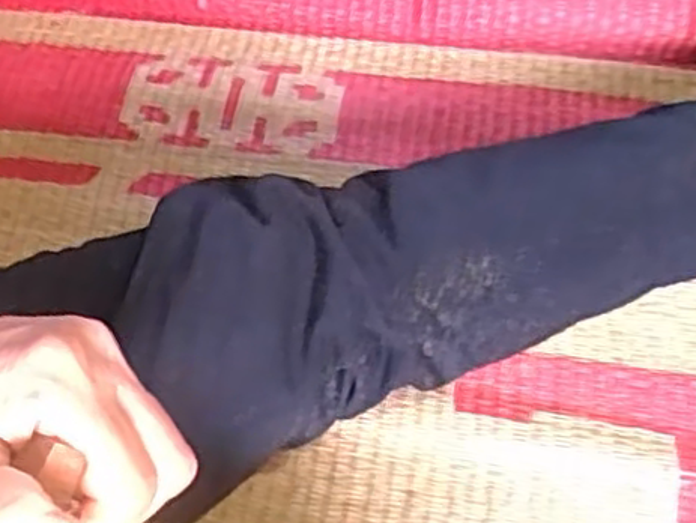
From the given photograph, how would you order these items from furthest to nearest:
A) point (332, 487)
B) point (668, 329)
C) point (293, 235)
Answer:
point (668, 329) > point (332, 487) > point (293, 235)

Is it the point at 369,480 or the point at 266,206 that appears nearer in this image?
the point at 266,206

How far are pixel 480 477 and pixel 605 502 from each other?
0.191 feet

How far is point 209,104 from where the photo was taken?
614 mm

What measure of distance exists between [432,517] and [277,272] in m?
0.15

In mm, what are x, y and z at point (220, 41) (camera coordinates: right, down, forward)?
(-89, -154, 651)

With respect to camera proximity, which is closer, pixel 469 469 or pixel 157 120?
pixel 469 469

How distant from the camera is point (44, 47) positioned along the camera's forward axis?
63.5 centimetres

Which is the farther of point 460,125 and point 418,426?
point 460,125

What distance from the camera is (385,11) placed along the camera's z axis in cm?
63.7

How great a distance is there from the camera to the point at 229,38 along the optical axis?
65.3 centimetres

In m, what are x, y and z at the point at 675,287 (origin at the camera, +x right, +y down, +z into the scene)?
(0.175, 0.013, 0.557)

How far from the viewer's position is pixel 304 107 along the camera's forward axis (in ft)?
2.03

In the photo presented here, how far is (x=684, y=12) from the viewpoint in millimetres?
633

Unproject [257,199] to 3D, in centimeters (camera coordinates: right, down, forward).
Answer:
(-4.2, -2.9, 43.3)

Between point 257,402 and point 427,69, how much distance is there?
1.033 feet

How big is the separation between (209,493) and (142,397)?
165 mm

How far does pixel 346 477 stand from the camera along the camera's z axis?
1.606ft

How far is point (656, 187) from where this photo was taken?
1.665 ft

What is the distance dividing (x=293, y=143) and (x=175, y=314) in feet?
0.74

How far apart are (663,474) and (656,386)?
4.9cm

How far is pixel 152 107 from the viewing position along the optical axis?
61.0cm

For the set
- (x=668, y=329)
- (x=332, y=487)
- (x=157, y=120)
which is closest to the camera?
(x=332, y=487)
